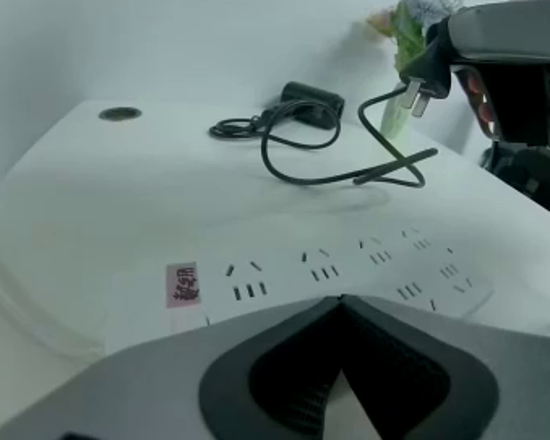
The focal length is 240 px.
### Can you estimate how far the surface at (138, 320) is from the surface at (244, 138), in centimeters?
28.7

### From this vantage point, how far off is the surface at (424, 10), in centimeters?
26.9

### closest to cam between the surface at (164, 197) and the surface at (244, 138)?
surface at (164, 197)

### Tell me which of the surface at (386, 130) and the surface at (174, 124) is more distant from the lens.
surface at (386, 130)

